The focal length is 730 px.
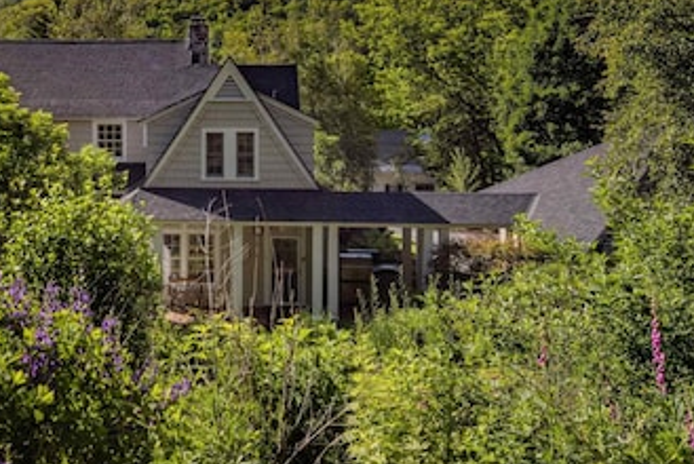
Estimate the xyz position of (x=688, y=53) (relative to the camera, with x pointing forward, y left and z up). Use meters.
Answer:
(12.96, -5.55, 2.96)

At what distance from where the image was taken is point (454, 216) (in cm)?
1646

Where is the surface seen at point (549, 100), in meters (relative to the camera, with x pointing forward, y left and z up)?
(27.46, -7.11, 4.76)

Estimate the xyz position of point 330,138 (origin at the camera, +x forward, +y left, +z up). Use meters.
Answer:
(25.92, 0.67, 3.34)

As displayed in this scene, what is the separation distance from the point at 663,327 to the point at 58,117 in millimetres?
20110

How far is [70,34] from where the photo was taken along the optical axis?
44.7 meters

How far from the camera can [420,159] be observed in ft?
127

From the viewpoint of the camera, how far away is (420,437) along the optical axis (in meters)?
4.24

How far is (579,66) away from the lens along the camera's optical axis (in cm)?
2730

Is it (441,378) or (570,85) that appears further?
(570,85)

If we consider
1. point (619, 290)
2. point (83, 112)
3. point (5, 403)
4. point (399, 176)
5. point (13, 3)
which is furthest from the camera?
point (13, 3)

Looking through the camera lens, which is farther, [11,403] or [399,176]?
[399,176]

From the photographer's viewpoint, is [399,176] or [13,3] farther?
[13,3]

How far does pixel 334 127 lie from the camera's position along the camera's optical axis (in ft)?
97.4

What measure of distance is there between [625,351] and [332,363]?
2269mm

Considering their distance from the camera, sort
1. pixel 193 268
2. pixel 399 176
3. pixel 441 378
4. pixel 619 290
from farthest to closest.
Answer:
pixel 399 176 > pixel 193 268 > pixel 619 290 > pixel 441 378

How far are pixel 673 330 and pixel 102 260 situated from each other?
4.65 meters

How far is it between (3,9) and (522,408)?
6398 cm

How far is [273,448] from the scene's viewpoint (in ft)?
14.6

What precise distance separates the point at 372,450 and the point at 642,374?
2500 mm

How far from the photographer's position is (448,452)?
4.28m

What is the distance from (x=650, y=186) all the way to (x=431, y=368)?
11.9 m

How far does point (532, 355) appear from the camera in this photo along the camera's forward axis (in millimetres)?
6424
